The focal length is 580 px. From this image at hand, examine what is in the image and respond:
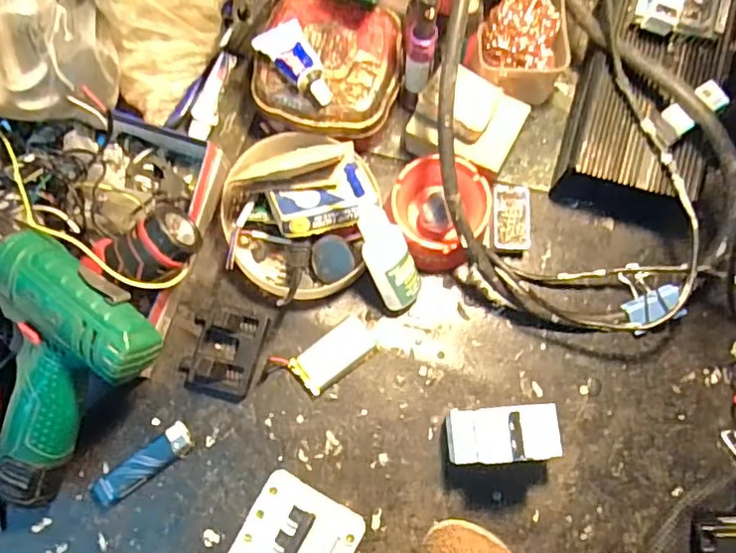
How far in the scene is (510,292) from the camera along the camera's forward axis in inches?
18.09

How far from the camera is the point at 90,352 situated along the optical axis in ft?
1.215

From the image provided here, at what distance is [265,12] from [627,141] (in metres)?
0.309

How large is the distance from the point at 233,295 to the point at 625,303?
12.81 inches

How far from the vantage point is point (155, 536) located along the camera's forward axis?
445 mm

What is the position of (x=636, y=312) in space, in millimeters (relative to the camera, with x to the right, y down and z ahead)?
(216, 29, 469)

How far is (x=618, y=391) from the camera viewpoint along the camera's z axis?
472 mm

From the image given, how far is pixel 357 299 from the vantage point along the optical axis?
1.603ft

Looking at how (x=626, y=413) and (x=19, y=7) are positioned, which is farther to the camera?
(x=626, y=413)

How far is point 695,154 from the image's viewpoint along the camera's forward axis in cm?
45.3

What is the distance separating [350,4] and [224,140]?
0.158 m

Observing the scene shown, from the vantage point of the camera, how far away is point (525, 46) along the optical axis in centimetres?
47.8

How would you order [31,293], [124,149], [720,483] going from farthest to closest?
[124,149], [720,483], [31,293]

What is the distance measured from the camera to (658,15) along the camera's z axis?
44.8 cm

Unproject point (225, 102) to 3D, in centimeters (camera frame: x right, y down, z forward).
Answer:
(-12.9, -15.7, 53.1)

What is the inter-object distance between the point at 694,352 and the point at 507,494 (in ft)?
0.642

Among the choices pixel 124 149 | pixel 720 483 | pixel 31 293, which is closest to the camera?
pixel 31 293

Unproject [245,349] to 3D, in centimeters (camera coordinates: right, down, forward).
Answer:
(-9.9, 6.0, 46.6)

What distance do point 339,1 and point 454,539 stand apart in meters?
0.421

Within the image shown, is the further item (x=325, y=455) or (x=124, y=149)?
(x=124, y=149)

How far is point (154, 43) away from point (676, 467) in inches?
20.61

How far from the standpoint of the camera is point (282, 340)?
0.482 metres

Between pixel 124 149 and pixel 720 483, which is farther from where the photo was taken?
pixel 124 149
